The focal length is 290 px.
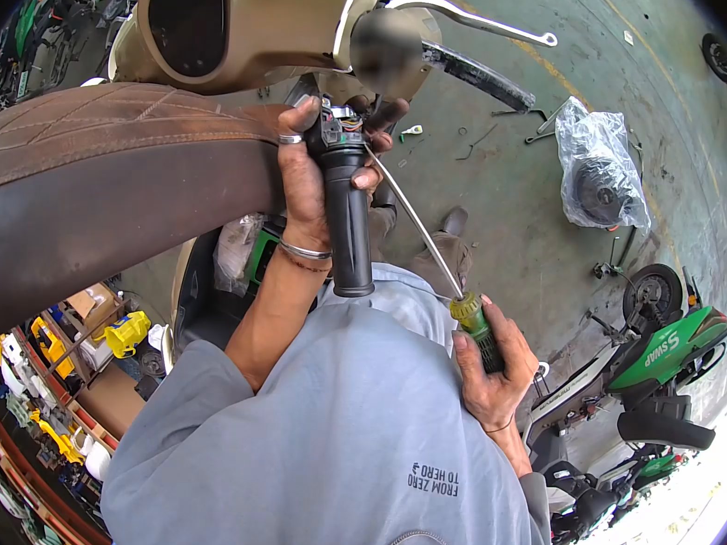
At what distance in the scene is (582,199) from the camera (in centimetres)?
99.8

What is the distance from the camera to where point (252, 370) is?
0.312 m

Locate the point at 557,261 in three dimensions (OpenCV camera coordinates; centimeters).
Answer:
(102.1, -6.5, 125.1)

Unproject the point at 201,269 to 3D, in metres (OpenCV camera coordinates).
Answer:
(-0.470, -0.013, 0.738)

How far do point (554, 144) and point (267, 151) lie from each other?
1291mm

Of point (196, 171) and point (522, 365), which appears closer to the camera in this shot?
point (196, 171)

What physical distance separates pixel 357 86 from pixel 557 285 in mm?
1405

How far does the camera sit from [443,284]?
1.989ft

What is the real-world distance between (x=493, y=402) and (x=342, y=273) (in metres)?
0.186

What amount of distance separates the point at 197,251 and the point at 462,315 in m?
0.738

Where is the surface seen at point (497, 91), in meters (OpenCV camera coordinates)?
(0.109, -0.147, 0.178)

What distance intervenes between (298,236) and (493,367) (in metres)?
0.221

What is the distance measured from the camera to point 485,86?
17.9 cm

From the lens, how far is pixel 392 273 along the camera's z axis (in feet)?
1.589

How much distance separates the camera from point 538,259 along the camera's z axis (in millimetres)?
1250

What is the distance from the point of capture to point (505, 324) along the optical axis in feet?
0.748

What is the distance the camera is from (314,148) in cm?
20.3

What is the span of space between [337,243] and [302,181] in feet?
0.186

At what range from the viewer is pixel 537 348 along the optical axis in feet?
4.964
